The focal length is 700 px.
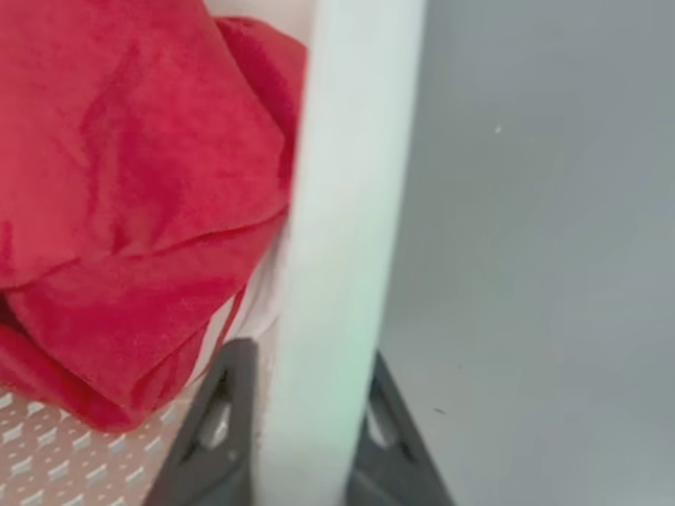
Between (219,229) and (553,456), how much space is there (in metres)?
0.13

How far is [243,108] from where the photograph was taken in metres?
0.20

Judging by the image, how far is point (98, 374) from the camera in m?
0.21

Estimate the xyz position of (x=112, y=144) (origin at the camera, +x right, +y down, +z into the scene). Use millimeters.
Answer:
(-62, -30, 194)

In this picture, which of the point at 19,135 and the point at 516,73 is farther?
the point at 516,73

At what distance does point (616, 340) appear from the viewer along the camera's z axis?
23.6 centimetres

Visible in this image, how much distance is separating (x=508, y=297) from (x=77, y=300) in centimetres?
14.3

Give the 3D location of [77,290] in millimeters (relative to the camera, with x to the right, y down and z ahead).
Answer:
(-81, 11, 213)

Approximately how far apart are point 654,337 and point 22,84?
0.20 m

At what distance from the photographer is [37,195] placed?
0.632 feet

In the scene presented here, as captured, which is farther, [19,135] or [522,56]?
[522,56]

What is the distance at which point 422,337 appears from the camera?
0.805 ft

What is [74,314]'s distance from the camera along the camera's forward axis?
0.703 feet

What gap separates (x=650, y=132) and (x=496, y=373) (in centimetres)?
9.8

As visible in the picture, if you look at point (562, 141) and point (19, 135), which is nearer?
point (19, 135)

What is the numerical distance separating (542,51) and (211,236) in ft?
0.44

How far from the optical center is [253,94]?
205 millimetres

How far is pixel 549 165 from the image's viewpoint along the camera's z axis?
0.26m

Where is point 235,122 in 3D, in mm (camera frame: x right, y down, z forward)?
(-29, -37, 202)

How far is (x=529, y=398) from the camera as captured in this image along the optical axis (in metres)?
0.24

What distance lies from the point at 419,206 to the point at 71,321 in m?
0.13
